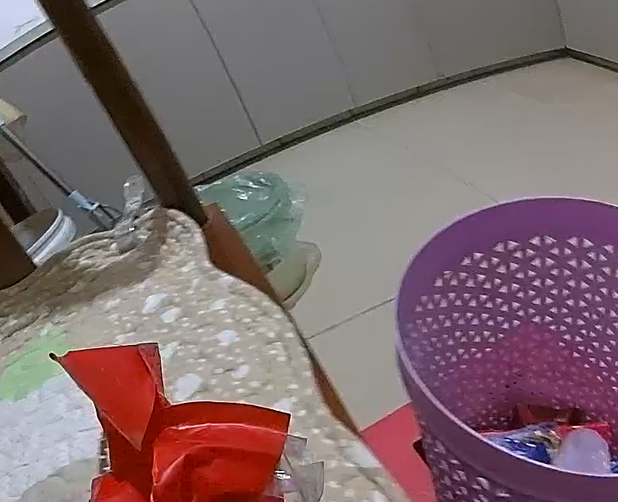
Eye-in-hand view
**Question:** Say whether the purple perforated plastic basket at (573,411) is located less than 20 cm from the camera that shot this. (Y/N)
**Answer:** N.

**Question:** How far is the surface at (371,468) from where the picture was taken, in cm? A rough figure will do.
**Answer:** 16

**Question:** What's the depth of the surface at (481,11) in this frame, in cm? A rough figure will do.
**Answer:** 172

**Question:** From the camera, how far is the surface at (227,461), in cm? A rough figure will do.
**Answer:** 10

**Question:** What distance separates the surface at (145,143) from the camera, in cm? A rough figure will do.
**Answer:** 36

